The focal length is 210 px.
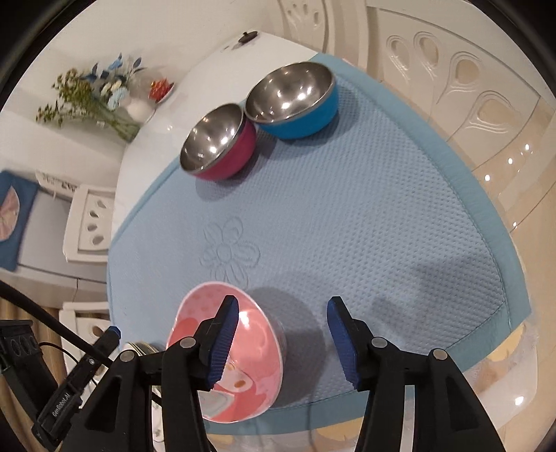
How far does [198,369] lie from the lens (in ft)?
0.21

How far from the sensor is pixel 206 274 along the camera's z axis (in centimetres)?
26.0

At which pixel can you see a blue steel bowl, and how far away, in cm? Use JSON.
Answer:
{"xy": [295, 101], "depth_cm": 23.4}

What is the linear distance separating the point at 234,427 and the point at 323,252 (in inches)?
9.30

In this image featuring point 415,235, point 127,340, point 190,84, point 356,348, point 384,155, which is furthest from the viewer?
point 190,84

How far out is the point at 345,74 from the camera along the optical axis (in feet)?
0.71

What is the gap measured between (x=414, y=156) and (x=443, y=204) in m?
0.06

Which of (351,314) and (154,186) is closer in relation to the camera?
(351,314)

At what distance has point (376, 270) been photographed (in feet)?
0.55

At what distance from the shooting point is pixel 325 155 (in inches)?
8.35

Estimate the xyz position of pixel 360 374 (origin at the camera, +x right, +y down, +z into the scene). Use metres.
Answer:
(0.029, 0.045, 0.063)

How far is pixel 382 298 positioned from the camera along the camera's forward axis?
159 mm

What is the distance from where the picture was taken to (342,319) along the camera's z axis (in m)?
0.09

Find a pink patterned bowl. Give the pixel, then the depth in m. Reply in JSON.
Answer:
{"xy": [257, 344], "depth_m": 0.202}

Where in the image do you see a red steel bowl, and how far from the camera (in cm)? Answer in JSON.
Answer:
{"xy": [218, 142], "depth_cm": 27.7}

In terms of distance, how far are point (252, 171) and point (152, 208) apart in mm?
253

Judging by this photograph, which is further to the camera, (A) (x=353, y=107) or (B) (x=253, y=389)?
(A) (x=353, y=107)

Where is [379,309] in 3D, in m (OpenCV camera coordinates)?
(0.083, 0.051, 0.158)

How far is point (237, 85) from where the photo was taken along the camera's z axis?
14.31 inches

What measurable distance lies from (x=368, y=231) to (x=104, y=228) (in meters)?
0.83
